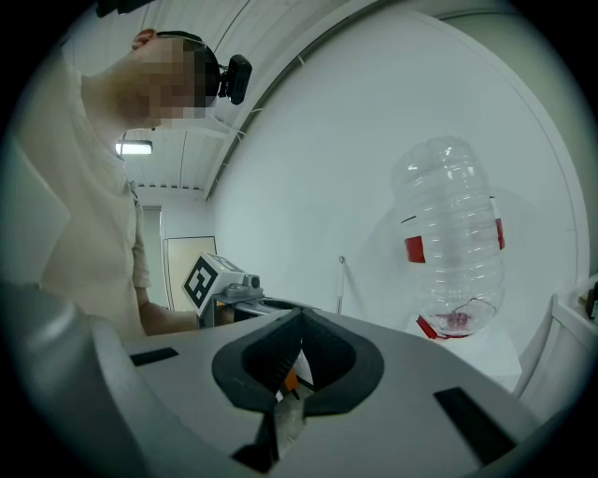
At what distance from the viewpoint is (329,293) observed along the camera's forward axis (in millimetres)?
704

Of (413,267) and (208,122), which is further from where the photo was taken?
(208,122)

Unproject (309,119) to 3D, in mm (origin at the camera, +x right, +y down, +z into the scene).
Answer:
(52, -768, 742)

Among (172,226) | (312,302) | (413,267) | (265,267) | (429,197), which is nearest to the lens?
(429,197)

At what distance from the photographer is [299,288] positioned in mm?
864

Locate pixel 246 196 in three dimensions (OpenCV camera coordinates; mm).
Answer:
(-583, -455, 1391)

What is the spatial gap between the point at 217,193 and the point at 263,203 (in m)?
1.868

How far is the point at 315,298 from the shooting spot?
77.5 cm

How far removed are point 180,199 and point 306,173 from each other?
3.232 metres

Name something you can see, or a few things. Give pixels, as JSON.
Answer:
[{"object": "bottle", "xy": [452, 244]}]

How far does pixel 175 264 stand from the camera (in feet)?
6.603

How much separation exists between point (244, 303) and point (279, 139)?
1.187 meters

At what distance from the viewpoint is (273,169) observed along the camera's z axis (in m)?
1.024

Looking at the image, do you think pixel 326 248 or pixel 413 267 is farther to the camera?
pixel 326 248

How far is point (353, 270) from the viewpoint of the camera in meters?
0.607

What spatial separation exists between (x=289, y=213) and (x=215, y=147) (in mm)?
1951

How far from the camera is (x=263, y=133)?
3.739 ft

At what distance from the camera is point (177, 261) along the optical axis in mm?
2052
